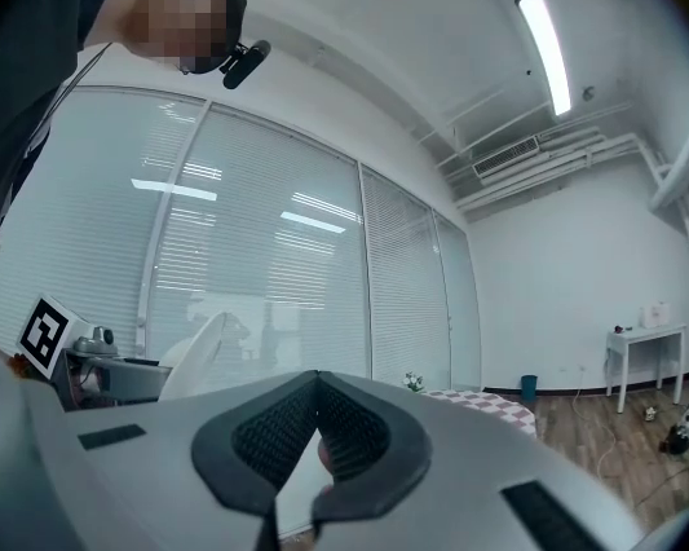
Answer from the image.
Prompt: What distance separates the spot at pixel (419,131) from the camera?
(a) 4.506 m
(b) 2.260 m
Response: b

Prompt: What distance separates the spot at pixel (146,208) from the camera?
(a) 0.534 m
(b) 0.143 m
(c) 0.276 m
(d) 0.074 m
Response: a

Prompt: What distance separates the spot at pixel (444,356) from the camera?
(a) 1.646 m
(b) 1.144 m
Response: a

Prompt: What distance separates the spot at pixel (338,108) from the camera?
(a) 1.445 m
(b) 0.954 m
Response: a

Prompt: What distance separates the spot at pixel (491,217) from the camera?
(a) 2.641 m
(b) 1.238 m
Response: a

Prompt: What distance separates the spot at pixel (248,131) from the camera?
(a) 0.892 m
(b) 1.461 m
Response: a

